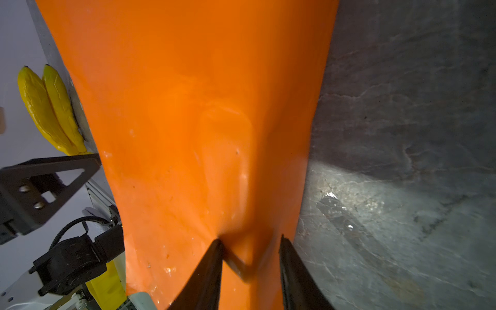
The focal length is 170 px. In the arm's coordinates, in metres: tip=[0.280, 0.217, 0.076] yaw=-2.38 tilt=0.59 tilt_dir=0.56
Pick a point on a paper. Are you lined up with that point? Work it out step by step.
Paper: pixel (188, 121)
Where the gripper would land: (249, 248)
Gap right in the image ≈ -0.021 m
Gap up in the image ≈ 0.065 m
Image right, in the arm's axes = (cos(yaw), sin(yaw)) = (cos(-2.38), sin(-2.38)) = (-0.724, -0.690)
Image up, in the arm's axes = (-sin(yaw), cos(yaw)) = (0.690, -0.724)
Move = gap right * image right + gap up * image up = -0.021 * (-0.724, -0.690) + 0.065 * (0.690, -0.724) = (0.060, -0.033) m
Goal = tip + move = (0.280, 0.217) + (0.060, -0.033) = (0.340, 0.184) m
Length of the move = sqrt(0.060^2 + (-0.033)^2) = 0.068 m
Lined up (within 0.02 m)? 0.068 >= 0.02, so no
